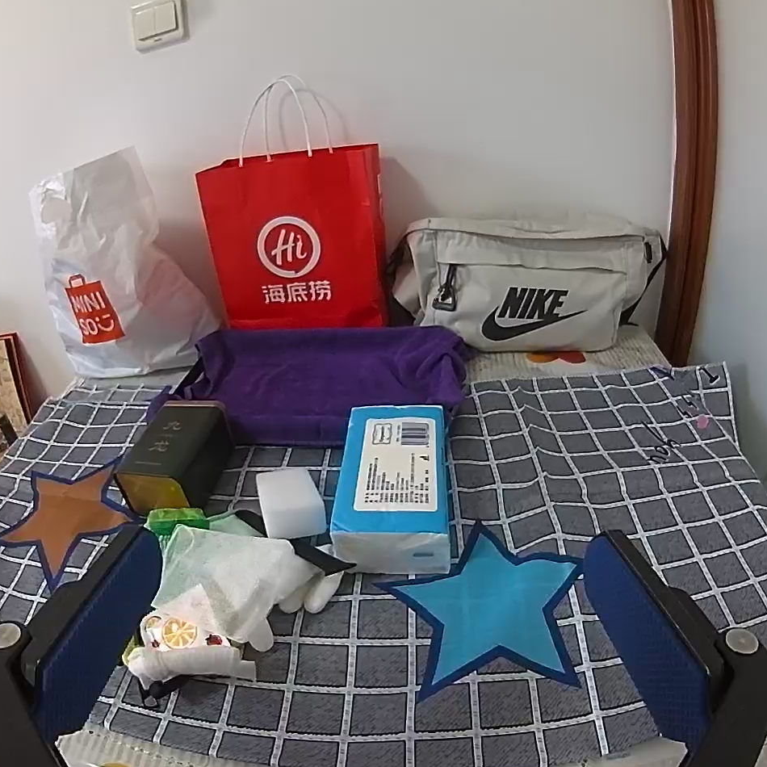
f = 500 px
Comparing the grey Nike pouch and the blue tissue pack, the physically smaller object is the blue tissue pack.
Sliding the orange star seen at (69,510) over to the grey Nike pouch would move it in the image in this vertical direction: up.
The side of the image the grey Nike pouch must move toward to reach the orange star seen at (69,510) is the left.
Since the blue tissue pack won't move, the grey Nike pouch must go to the left in the image to meet it.
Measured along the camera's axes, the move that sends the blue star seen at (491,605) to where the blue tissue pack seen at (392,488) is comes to 7.4 cm to the left, 8.5 cm up and 4.5 cm forward.
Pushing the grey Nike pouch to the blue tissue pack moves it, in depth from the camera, closer
